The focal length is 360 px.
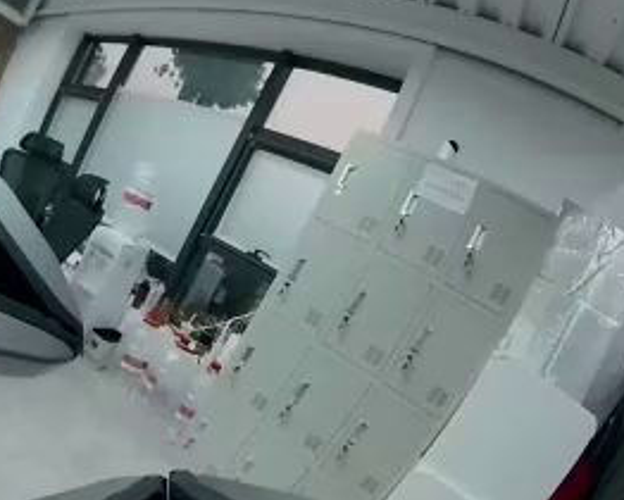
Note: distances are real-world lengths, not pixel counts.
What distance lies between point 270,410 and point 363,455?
46.4cm

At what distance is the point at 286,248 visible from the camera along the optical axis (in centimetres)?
261.4

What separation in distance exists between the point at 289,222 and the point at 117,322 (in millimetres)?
1441

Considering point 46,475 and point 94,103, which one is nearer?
point 46,475

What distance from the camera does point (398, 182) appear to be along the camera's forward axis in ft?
5.403

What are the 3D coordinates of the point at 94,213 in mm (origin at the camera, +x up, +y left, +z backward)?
(229, 1141, -1710)

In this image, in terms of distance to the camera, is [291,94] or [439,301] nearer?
[439,301]

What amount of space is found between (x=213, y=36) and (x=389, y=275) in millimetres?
2612

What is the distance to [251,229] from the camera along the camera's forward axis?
2731 millimetres

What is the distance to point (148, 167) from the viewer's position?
2166 millimetres

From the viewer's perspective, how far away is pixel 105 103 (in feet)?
10.742

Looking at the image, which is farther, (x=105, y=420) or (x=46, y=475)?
(x=105, y=420)

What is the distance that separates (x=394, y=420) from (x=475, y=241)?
78.4cm

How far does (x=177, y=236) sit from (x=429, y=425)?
2.248 m

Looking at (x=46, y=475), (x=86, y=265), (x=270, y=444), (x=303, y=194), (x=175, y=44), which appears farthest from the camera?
(x=175, y=44)

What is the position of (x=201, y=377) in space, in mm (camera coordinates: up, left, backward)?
(-754, 618, -1990)

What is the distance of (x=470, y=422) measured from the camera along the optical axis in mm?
1384

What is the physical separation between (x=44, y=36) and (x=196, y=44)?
2.303m

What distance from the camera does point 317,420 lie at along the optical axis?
1.564 meters

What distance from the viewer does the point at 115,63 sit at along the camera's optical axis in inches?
133.06

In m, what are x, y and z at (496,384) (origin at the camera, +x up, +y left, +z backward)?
(-0.481, -0.731, -1.382)

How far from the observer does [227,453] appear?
1.629m

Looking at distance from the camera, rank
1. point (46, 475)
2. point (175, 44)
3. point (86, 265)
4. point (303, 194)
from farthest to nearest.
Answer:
point (175, 44) → point (303, 194) → point (86, 265) → point (46, 475)
